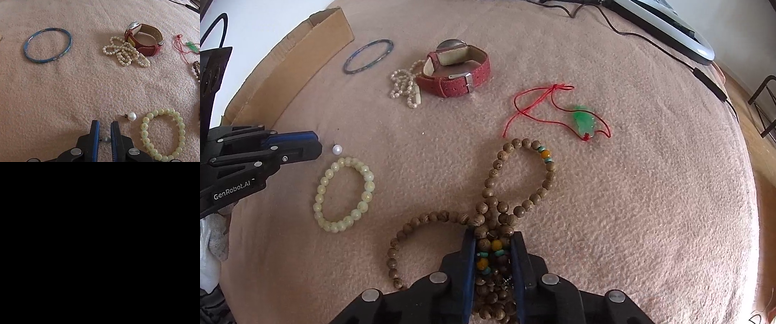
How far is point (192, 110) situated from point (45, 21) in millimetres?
263

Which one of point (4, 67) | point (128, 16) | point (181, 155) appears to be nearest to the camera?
point (181, 155)

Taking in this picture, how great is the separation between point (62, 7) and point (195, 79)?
26.7 centimetres

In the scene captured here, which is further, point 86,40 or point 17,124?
point 86,40

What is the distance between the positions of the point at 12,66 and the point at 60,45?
0.072 m

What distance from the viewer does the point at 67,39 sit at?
7.37 inches

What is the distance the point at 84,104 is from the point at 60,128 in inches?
1.31

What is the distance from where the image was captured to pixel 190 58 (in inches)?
7.93

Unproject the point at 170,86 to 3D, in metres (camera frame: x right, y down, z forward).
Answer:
(0.092, 0.006, 0.164)

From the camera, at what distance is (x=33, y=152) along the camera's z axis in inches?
4.20

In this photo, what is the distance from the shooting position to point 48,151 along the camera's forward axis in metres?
0.110

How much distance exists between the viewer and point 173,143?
0.124 meters

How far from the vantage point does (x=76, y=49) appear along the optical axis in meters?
0.179

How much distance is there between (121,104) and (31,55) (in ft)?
0.429

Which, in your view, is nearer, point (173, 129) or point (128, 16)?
point (173, 129)

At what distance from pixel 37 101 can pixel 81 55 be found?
0.079m

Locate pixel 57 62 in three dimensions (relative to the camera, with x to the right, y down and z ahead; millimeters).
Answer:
(-52, -24, 165)

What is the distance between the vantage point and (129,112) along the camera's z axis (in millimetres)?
140

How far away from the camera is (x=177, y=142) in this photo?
126 mm

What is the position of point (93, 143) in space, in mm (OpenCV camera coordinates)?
(-5, 41, 85)

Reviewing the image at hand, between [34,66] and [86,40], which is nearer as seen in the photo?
[34,66]

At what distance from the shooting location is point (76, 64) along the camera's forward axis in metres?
0.165

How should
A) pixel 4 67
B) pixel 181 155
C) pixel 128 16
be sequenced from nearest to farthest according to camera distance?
pixel 181 155, pixel 4 67, pixel 128 16
